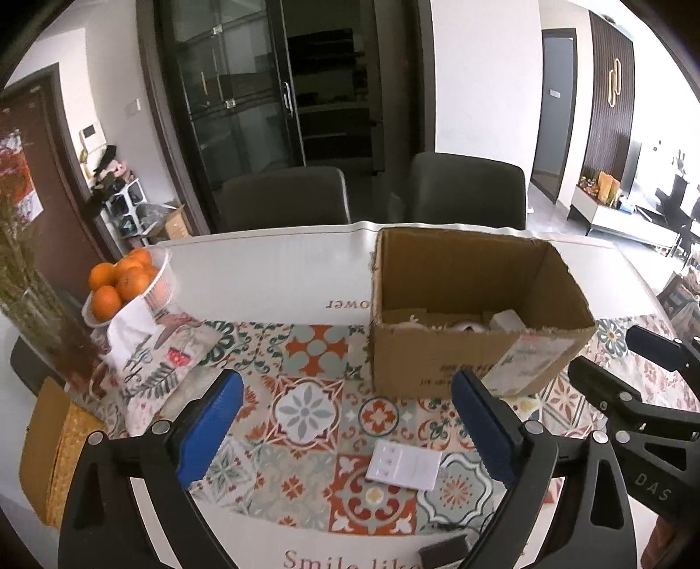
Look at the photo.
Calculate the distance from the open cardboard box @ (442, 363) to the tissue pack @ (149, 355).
About 39.2 cm
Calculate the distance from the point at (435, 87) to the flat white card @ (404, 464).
About 140.7 cm
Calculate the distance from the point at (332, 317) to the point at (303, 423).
About 17.7 cm
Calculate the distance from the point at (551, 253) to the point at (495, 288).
About 10.1 cm
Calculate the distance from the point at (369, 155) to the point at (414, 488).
About 335.8 cm
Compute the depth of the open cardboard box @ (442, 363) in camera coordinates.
About 24.2 cm
